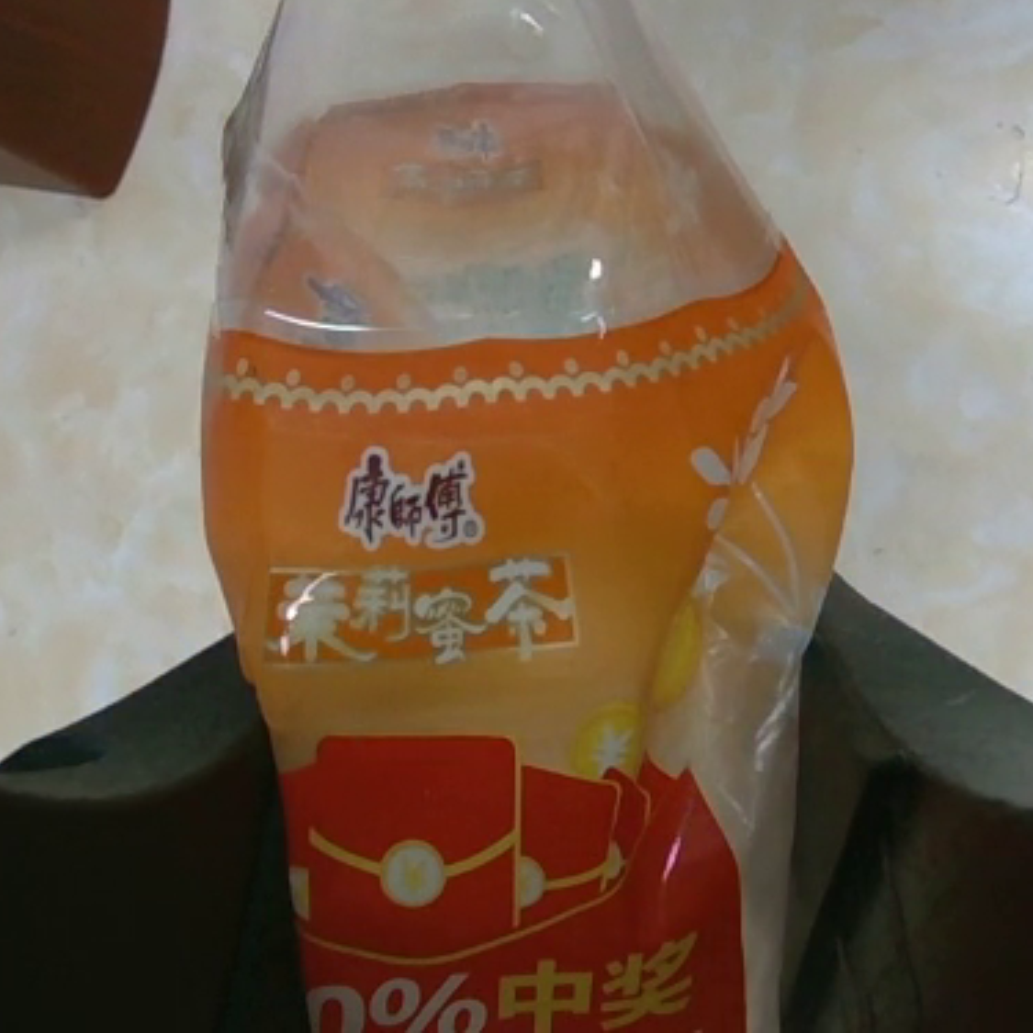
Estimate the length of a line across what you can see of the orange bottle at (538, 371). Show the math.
True span ≈ 5.3 cm
Edges: (205, 371), (841, 371)
Apparent span = 841 - 205 = 636 px
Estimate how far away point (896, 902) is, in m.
0.070
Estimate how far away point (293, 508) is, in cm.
8.3
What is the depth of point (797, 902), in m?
0.097
